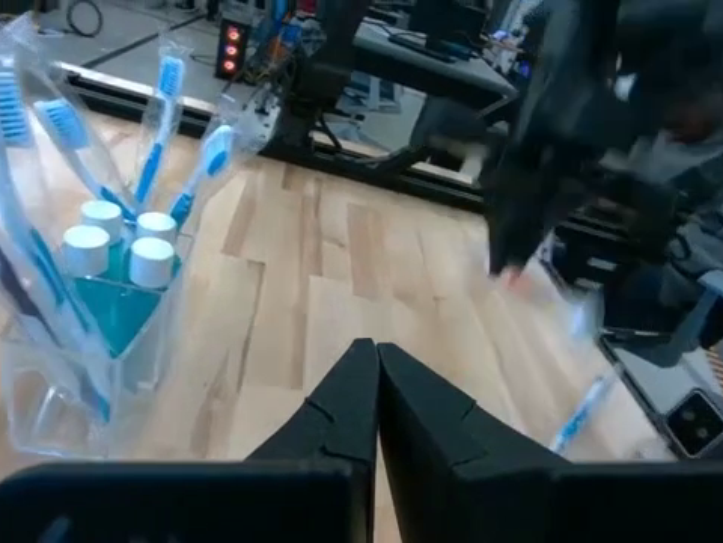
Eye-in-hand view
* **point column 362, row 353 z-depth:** 10 cm
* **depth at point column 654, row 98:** 32 cm
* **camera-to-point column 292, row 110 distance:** 68 cm
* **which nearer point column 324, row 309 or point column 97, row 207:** point column 97, row 207
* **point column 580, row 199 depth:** 35 cm
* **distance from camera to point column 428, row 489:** 7 cm
